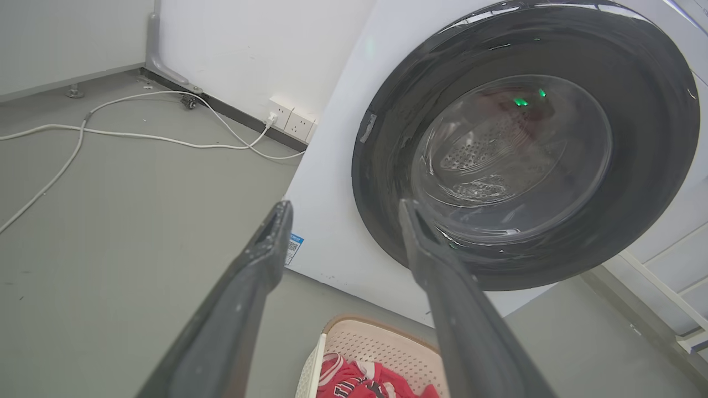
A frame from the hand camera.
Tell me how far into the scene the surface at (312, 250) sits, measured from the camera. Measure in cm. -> Around 62 cm.
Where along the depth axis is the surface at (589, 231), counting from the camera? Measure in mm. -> 454 mm.
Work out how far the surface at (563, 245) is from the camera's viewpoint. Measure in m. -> Close to 0.48 m.
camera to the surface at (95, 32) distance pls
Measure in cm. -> The surface at (95, 32) sits about 75 cm away.
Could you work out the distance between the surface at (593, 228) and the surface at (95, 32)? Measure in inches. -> approx 52 in
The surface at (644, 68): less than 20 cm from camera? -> No
